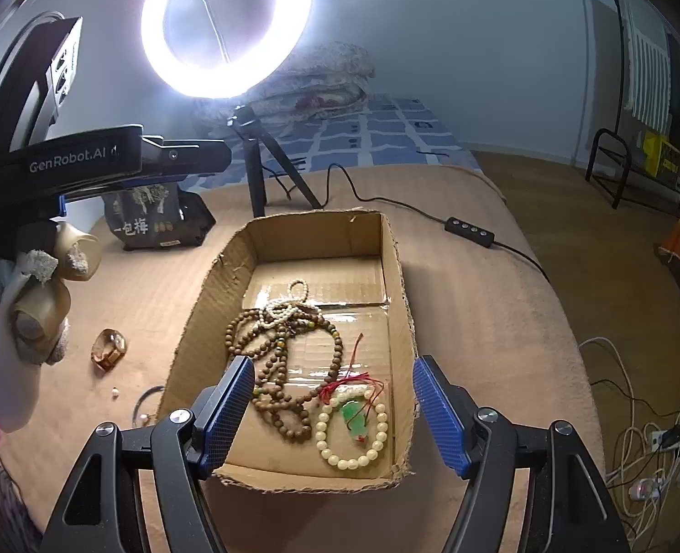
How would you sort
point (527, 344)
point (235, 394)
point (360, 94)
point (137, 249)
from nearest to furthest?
point (235, 394) → point (527, 344) → point (137, 249) → point (360, 94)

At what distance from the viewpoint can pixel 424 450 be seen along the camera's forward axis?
174mm

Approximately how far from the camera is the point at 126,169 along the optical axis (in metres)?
0.079

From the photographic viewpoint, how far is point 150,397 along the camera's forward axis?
22.4cm

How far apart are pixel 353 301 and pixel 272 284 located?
0.096 m

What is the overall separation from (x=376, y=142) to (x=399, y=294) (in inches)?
23.91

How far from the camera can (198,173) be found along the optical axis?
0.125 m

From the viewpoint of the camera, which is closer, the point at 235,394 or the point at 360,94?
the point at 235,394

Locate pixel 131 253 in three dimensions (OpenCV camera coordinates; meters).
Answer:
(-0.405, -0.048, 0.436)

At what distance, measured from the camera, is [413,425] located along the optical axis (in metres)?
0.133

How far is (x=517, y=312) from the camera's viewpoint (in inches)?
9.85

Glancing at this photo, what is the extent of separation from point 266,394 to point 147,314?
0.226m

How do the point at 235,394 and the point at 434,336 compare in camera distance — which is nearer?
the point at 235,394

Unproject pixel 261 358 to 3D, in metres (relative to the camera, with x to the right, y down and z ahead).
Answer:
(-0.072, 0.075, 0.245)

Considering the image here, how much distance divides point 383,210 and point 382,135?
45.6cm

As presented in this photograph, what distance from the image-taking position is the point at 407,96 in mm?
1264

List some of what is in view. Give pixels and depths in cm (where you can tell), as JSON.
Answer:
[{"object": "gold ring", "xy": [108, 350]}, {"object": "open cardboard box", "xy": [317, 234], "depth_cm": 31.7}, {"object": "long brown wooden bead necklace", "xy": [271, 348]}, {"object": "thin cream bead strand", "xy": [290, 309]}, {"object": "small pearl", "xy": [115, 392], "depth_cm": 22.2}, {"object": "thin bangle", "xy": [146, 403]}]

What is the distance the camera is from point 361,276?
0.304 m
